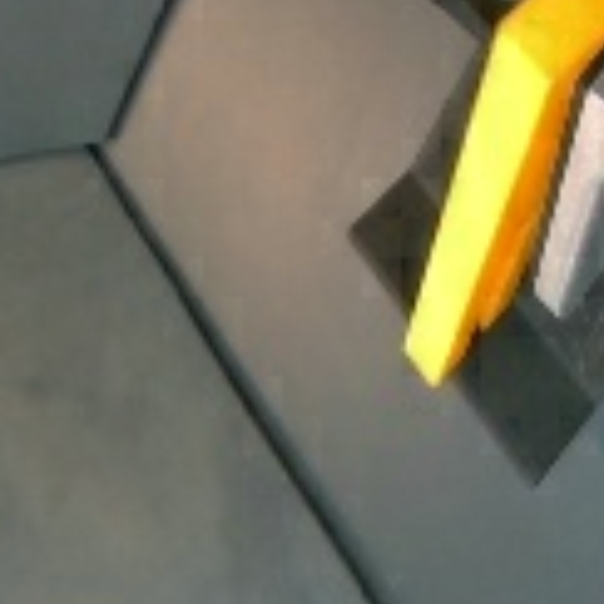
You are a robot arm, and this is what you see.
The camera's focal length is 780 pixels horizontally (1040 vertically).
The scene depth at the point at (279, 240) is 432 millimetres.
Measured from the camera, the point at (22, 477) is 448 millimetres away.
In camera coordinates, the point at (497, 294) has a depth of 313 millimetres.
Straight-line distance, the point at (561, 571) to the point at (22, 477): 291 millimetres.
The point at (96, 502) has a depth from the camera of 441 millimetres.
